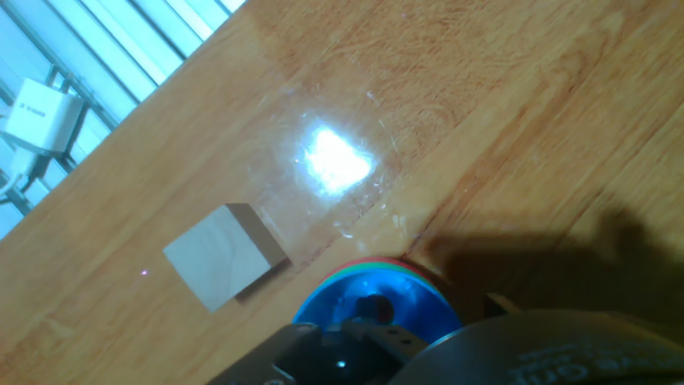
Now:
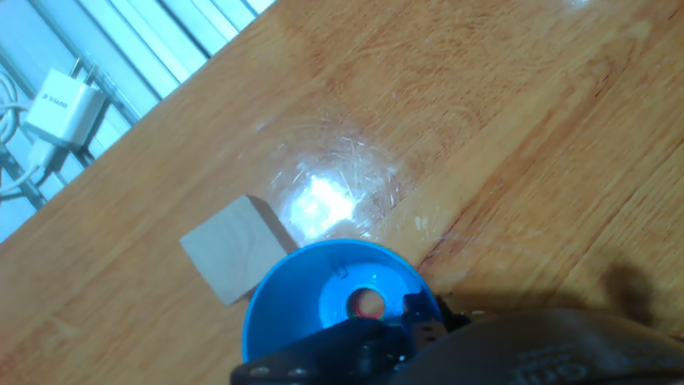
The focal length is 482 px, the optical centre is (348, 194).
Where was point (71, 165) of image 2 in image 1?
[54, 170]
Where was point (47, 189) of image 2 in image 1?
[32, 195]
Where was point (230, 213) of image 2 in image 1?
[210, 222]
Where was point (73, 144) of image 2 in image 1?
[54, 152]
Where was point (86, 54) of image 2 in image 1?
[62, 58]
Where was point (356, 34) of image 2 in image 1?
[331, 33]
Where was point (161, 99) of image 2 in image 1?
[140, 103]
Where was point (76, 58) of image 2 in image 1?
[51, 63]
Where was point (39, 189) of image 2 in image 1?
[24, 195]
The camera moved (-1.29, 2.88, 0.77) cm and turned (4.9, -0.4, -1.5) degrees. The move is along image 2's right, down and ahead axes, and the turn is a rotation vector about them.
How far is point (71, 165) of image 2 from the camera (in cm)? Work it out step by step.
Match in image 1: (54, 170)
Lens distortion: small
With the camera's turn undone = (54, 170) rotated by (-4.9, 0.4, 1.5) degrees = (59, 204)
Disparity in y = 204 − 165 = 39 px
Pixels from centre = 204 − 194 = 10 px
Depth = (focal length × move down − pixels from centre × move ahead) ÷ disparity = (482 × 2.88 − 10 × 0.77) ÷ 39 = (1388.16 − 7.7) ÷ 39 = 1380.46 ÷ 39 = 35.4 cm
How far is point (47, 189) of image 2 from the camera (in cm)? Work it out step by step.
Match in image 1: (32, 195)
Lens distortion: small
With the camera's turn undone = (32, 195) rotated by (-4.9, 0.4, 1.5) degrees = (35, 228)
Disparity in y = 228 − 189 = 39 px
Pixels from centre = 228 − 194 = 34 px
Depth = (focal length × move down − pixels from centre × move ahead) ÷ disparity = (482 × 2.88 − 34 × 0.77) ÷ 39 = (1388.16 − 26.18) ÷ 39 = 1361.98 ÷ 39 = 34.9 cm
